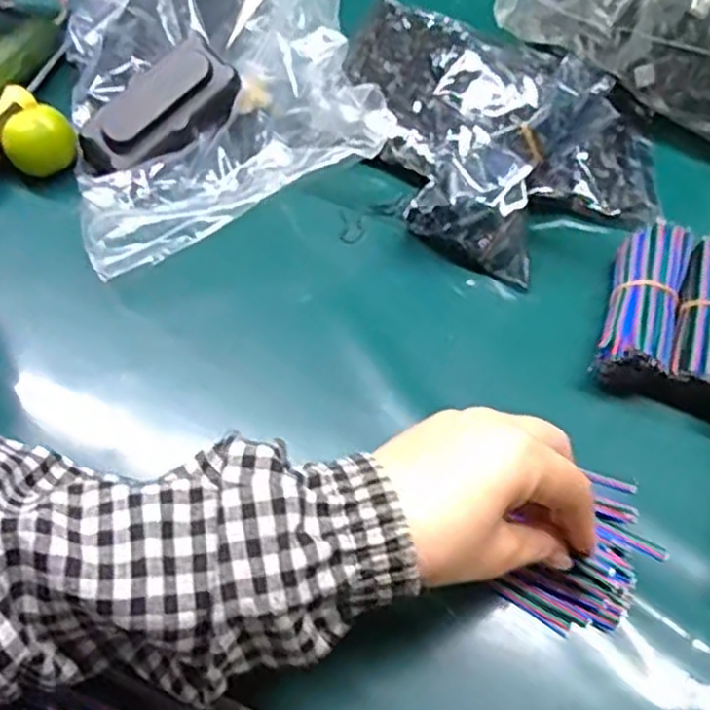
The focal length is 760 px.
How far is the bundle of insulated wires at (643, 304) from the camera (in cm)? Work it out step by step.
Opposite edges: (662, 219), (625, 390)
Real size ≈ 10.1 cm
Size in pixels = √((662 - 625)² + (390 - 219)²) = 175 px
Distance from the camera = focal length · real size / size in pixels = 760 · 10.1 / 175 = 43.9 cm
